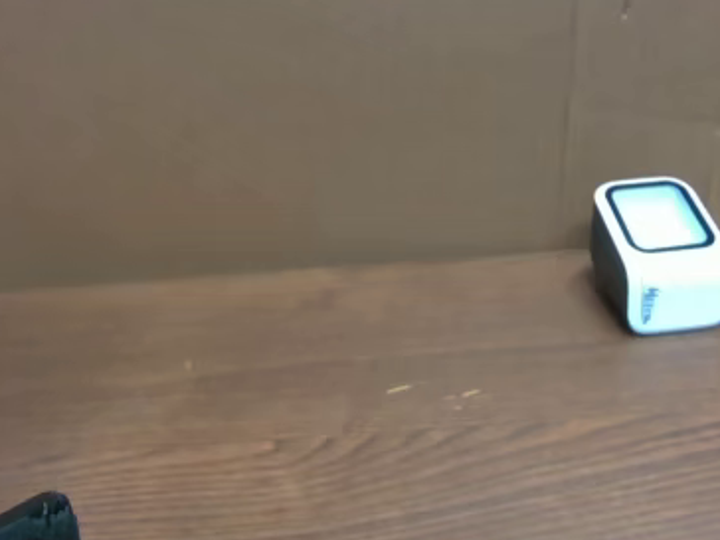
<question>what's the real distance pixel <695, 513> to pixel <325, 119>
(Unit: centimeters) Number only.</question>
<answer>44.0</answer>
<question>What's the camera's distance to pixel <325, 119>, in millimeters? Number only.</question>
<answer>605</answer>
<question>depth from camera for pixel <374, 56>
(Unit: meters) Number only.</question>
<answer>0.577</answer>
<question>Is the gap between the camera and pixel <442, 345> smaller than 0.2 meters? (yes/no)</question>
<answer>No</answer>
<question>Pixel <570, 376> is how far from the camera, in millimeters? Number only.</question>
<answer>467</answer>
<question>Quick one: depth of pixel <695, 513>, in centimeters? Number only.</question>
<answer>34.6</answer>
